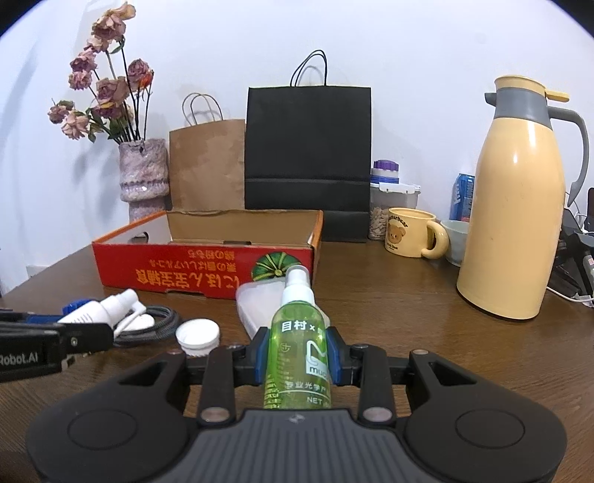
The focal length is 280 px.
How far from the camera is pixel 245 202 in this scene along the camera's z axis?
562 millimetres

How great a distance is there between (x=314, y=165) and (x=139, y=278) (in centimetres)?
38.3

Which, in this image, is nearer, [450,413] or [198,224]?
[450,413]

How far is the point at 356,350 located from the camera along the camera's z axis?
0.10 m

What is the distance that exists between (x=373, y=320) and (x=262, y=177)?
380mm

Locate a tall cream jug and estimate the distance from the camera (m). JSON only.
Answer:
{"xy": [520, 208], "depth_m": 0.236}

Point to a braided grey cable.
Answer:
(158, 326)

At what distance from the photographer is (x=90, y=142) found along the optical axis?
0.63 m

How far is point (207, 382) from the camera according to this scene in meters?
0.07

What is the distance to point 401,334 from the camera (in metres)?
0.27

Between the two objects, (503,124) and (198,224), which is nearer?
(503,124)

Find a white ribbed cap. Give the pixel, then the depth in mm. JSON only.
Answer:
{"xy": [198, 333], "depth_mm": 239}

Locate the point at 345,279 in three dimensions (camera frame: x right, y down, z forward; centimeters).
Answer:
(6.8, 1.7, 39.4)

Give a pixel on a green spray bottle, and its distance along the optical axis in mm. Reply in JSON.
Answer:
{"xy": [298, 346], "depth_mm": 121}

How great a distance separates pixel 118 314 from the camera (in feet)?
0.56

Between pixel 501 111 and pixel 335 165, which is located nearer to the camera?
pixel 501 111

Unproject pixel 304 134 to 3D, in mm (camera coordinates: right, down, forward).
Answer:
(12, -266, 506)

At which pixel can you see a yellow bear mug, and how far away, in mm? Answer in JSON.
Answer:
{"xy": [409, 233], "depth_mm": 472}

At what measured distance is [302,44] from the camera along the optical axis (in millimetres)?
514

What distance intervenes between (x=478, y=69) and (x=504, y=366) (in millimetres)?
750

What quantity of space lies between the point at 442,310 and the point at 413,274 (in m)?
0.11

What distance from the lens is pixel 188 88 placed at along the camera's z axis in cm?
57.1
